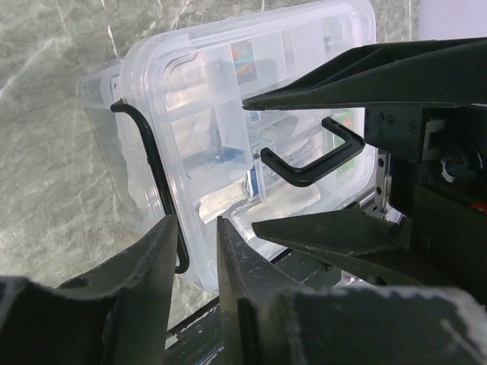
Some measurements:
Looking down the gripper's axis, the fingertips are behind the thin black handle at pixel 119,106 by 6.1 cm.
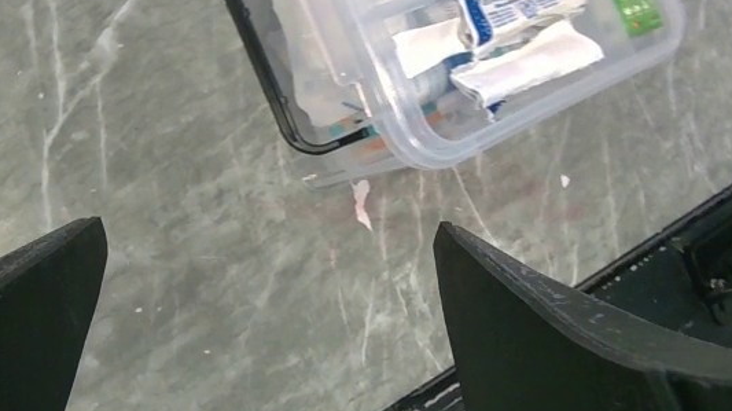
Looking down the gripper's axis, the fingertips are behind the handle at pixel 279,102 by 12.6 cm.
